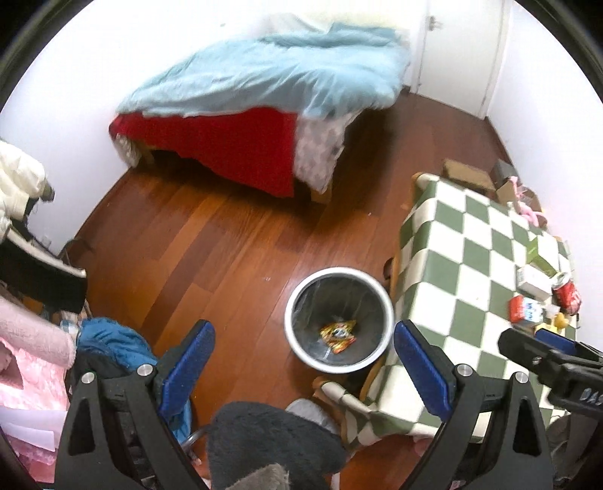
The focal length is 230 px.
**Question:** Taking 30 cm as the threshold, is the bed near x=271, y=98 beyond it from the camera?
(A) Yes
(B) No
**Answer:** A

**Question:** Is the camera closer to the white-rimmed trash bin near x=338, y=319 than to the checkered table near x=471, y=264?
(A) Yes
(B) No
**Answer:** B

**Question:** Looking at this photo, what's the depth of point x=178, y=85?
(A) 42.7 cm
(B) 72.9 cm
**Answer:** B

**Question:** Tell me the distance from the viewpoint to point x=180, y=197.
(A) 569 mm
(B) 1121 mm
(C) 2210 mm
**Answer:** B

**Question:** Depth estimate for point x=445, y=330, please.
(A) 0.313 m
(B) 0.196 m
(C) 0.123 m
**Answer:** A

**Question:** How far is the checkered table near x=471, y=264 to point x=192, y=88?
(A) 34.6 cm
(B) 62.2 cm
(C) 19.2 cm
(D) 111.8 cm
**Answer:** D

